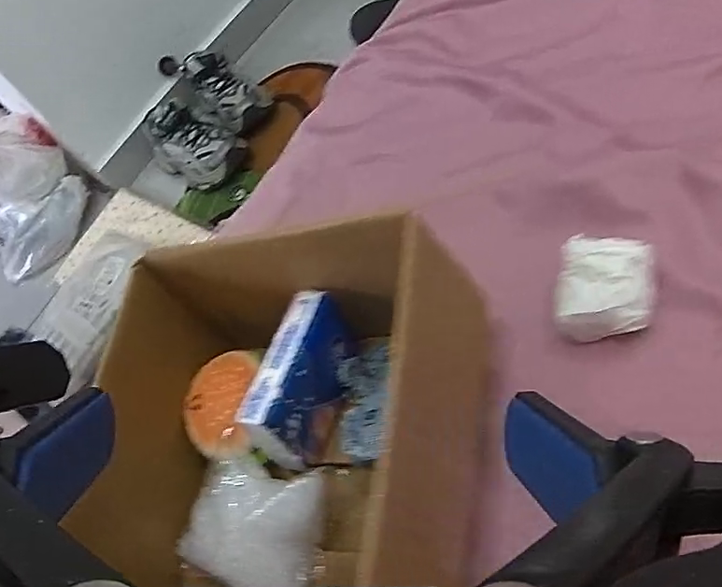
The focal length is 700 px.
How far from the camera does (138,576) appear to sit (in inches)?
11.90

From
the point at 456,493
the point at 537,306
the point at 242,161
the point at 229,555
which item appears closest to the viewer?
the point at 456,493

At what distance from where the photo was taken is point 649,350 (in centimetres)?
28.8

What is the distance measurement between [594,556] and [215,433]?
0.920 ft

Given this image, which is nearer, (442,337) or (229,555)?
(442,337)

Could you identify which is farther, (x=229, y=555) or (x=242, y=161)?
(x=242, y=161)

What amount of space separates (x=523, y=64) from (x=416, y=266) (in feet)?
0.705

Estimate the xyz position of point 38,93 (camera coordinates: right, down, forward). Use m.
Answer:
(-0.606, -0.372, 1.180)

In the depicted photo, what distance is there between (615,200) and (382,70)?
207 mm

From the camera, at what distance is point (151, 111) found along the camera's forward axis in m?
1.278

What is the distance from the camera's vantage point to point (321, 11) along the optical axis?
1410 mm

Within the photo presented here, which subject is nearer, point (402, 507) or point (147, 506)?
point (402, 507)

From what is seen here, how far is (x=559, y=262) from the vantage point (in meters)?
0.331

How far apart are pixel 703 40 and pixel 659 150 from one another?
93 millimetres

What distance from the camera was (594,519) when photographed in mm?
75

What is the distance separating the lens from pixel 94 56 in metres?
1.231

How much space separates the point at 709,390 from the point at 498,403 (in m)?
0.096

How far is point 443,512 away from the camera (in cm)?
25.0

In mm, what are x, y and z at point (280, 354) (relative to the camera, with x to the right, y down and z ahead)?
(-36, 27, 310)

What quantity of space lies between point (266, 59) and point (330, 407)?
4.003ft

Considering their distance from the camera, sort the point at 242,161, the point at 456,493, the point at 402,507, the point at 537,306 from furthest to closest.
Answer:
1. the point at 242,161
2. the point at 537,306
3. the point at 456,493
4. the point at 402,507

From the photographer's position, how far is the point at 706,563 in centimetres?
6.2

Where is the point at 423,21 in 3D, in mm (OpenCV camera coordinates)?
(47, -194, 475)
